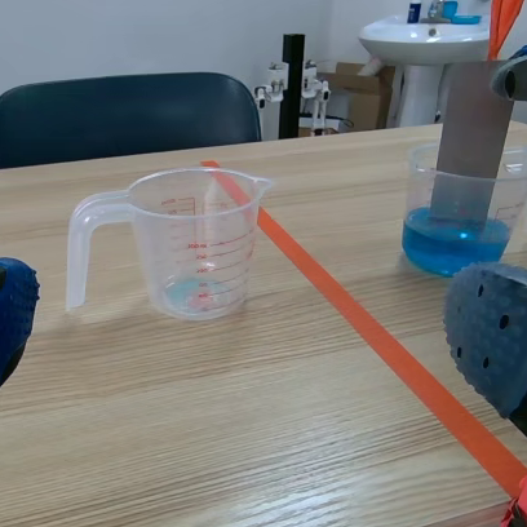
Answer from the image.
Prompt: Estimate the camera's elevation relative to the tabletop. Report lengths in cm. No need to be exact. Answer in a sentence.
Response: The camera is at 20 cm.

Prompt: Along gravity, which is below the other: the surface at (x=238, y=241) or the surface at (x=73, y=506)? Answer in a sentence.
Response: The surface at (x=73, y=506) is lower.

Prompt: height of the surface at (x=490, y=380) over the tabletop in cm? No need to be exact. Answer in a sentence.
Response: It's 14 cm up.

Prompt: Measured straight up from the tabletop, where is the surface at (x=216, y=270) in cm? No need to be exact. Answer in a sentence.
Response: Its height is 5 cm.

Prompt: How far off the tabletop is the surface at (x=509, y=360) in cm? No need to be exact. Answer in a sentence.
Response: Its height is 15 cm.

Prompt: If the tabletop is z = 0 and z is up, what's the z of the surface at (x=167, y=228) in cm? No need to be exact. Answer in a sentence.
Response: It's 8 cm up.

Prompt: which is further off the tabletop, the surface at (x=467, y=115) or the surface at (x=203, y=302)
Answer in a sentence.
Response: It's the surface at (x=467, y=115).

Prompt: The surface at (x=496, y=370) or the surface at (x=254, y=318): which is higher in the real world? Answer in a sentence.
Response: The surface at (x=496, y=370) is higher.

